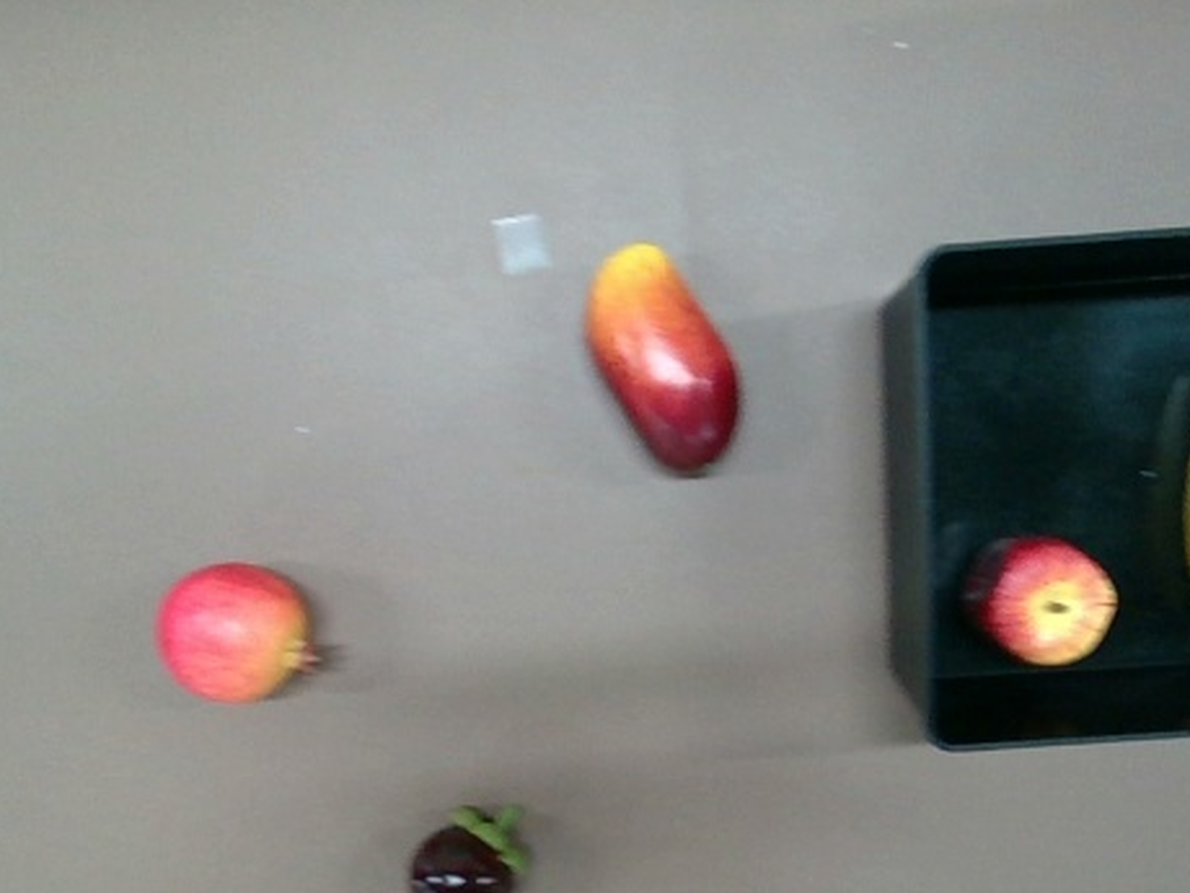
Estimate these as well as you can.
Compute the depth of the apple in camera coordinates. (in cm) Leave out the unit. 51.5
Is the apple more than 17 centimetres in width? No
